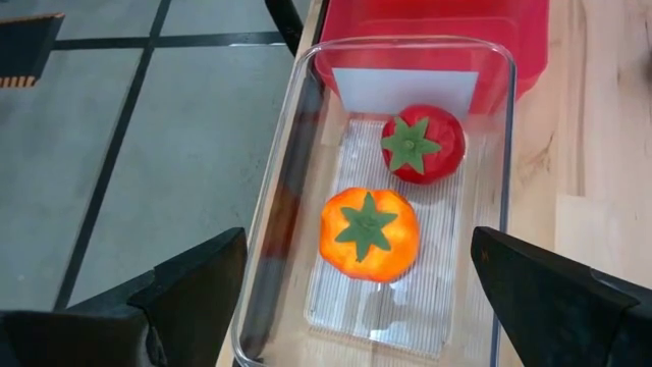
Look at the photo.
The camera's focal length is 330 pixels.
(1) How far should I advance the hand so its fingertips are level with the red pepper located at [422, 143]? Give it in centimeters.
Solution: 15 cm
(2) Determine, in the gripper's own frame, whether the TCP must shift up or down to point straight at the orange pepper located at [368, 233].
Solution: down
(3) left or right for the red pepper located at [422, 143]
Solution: right
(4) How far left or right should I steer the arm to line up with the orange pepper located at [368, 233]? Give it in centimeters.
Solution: right by 2 cm
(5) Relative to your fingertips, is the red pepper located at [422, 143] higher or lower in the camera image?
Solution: higher
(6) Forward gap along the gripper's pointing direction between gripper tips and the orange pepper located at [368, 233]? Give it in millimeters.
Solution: 120 mm
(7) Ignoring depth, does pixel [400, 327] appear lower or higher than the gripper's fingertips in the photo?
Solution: lower
